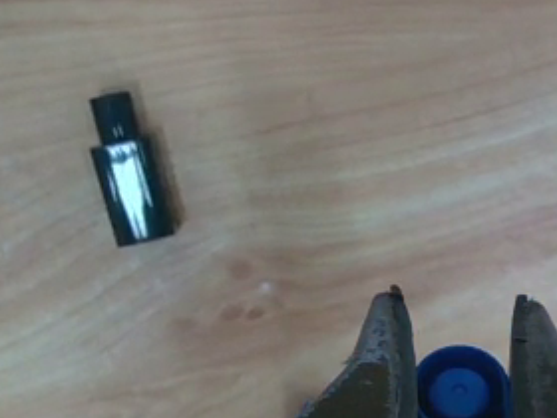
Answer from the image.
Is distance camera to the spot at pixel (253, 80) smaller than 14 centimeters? No
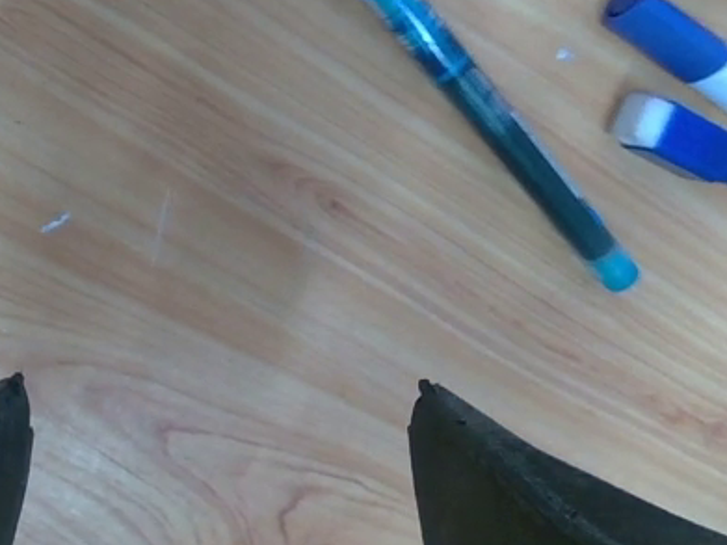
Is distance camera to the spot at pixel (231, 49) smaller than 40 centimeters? Yes
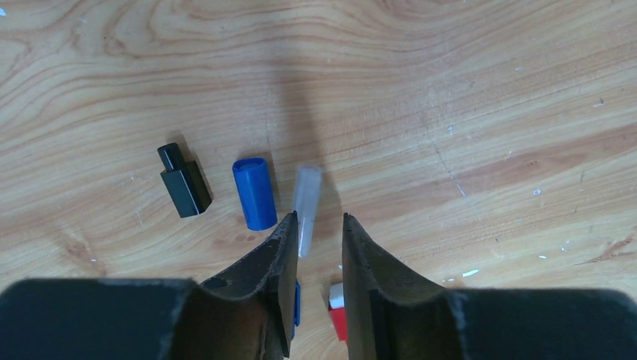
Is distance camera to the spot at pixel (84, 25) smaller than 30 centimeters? Yes
